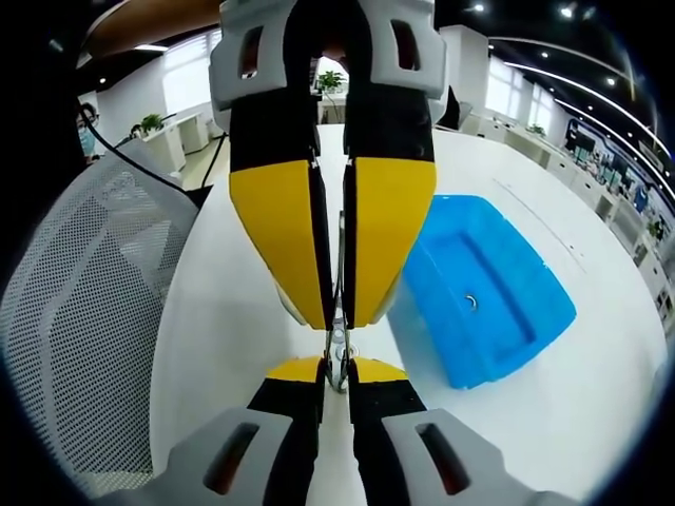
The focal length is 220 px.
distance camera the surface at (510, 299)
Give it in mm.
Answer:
166 mm
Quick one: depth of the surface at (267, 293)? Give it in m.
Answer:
0.182 m
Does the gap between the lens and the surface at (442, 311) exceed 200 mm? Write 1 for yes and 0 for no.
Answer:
0
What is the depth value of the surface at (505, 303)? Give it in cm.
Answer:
16.6 cm
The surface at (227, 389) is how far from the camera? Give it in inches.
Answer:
4.7 in
